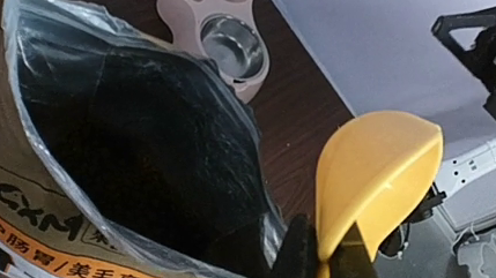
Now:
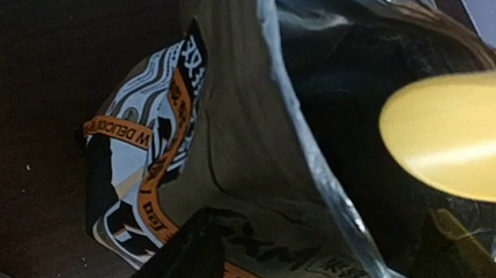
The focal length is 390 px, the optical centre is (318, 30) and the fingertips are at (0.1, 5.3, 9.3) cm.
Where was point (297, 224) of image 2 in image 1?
[52, 193]
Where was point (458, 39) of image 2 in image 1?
[187, 58]
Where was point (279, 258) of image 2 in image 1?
[53, 227]
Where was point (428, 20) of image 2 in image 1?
[152, 45]
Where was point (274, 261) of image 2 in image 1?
[51, 229]
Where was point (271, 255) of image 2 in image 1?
[46, 223]
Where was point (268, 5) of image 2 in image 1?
[11, 40]
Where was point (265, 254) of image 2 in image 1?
[42, 223]
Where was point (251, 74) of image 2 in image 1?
[3, 87]
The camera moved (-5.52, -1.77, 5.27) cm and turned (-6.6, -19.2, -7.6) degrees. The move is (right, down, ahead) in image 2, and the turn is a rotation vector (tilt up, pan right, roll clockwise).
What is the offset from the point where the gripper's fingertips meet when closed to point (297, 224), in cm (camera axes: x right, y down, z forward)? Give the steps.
In image 1: (52, 193)
Lens distortion: too large to triangulate
Depth: about 8.7 cm
Right of the camera: about -0.5 cm
Down from the camera: about 4.7 cm
From the fingertips = (right, down, depth) - fingertips = (-0.5, 4.7, 8.7) - (0.1, 5.3, 9.3) = (-0.6, -0.6, -0.6) cm
Is that point where the fingertips would close? yes
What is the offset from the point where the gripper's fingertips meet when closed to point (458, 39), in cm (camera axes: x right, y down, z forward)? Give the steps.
In image 1: (187, 58)
Lens distortion: too large to triangulate
Depth: about 13.3 cm
Right of the camera: about 5.0 cm
Down from the camera: about 0.3 cm
From the fingertips = (right, down, depth) - fingertips = (5.0, 0.3, 13.3) - (0.1, 5.3, 9.3) = (4.9, -5.0, 4.0) cm
Is that point where the fingertips would close? no
